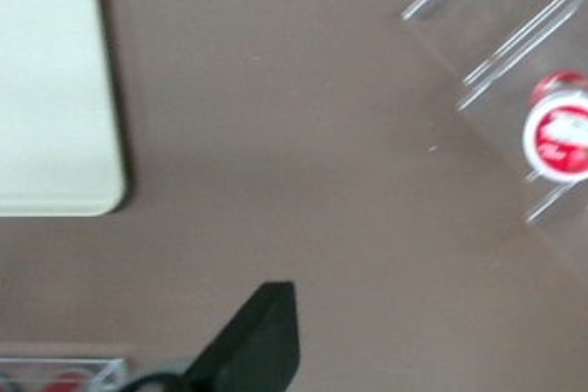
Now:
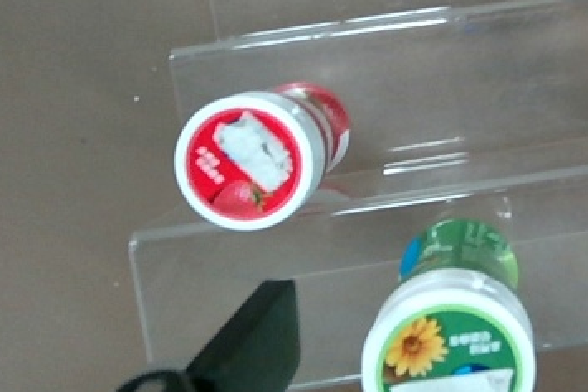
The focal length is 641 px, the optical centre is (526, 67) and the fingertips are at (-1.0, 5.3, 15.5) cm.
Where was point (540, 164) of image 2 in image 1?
out of view
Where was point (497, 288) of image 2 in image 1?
out of view
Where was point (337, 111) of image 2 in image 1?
[584, 80]
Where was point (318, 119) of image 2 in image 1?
[587, 91]
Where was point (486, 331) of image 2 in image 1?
out of view
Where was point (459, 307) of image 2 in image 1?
out of view
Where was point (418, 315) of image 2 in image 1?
out of view
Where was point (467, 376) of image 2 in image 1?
out of view
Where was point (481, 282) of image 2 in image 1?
out of view
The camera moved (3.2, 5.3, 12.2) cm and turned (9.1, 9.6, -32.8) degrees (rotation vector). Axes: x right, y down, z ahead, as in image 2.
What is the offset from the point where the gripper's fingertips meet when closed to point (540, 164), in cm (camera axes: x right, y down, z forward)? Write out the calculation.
Match in image 1: out of view, so can't triangulate
Depth by eye: about 41.7 cm
Right of the camera = (x - centre x) * depth / focal length = (540 - 526) * 41.7 / 641 = 0.9 cm
Down from the camera = (y - centre y) * depth / focal length = (164 - 67) * 41.7 / 641 = 6.3 cm
Offset = (right, down, depth) - fingertips = (0.9, 6.3, 41.7) - (-1.0, 5.3, 15.5) = (1.9, 1.0, 26.2) cm
Between the fingers? no
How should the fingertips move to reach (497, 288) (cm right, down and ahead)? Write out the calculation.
Match in image 1: out of view, so can't triangulate
Depth by eye: about 20.9 cm
Right of the camera = (x - centre x) * depth / focal length = (497 - 526) * 20.9 / 641 = -0.9 cm
Down from the camera = (y - centre y) * depth / focal length = (288 - 67) * 20.9 / 641 = 7.2 cm
Offset = (right, down, depth) - fingertips = (-0.9, 7.2, 20.9) - (-1.0, 5.3, 15.5) = (0.1, 1.9, 5.4) cm
Between the fingers? no
